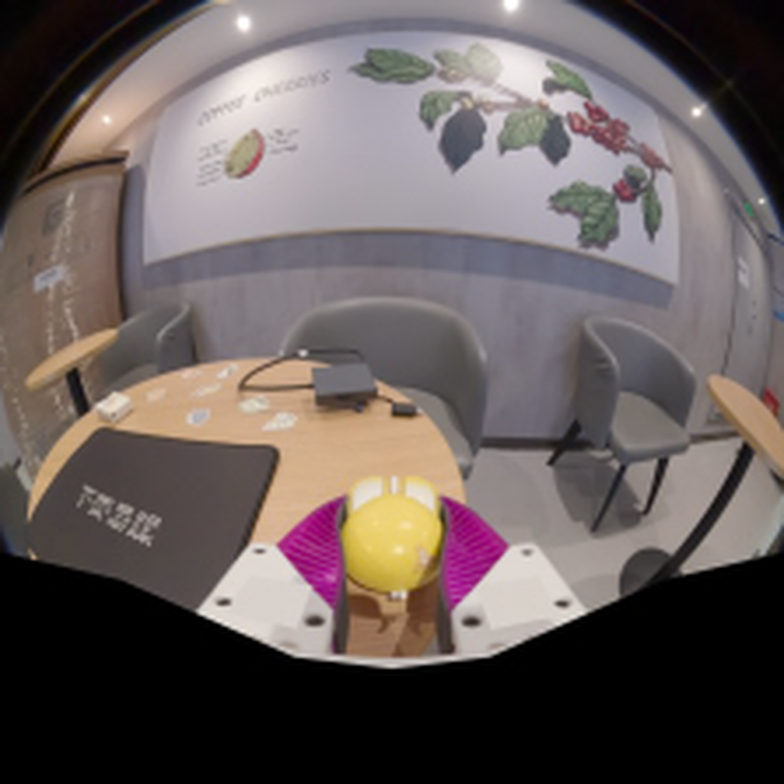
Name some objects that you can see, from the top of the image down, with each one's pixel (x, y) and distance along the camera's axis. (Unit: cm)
gray chair: [152, 344], 139.2 cm
gray chair: [421, 348], 109.9 cm
gray chair: [635, 393], 121.9 cm
paper sticker: [257, 404], 36.1 cm
paper sticker: [197, 418], 32.1 cm
paper sticker: [281, 421], 32.9 cm
round wooden table: [327, 453], 28.3 cm

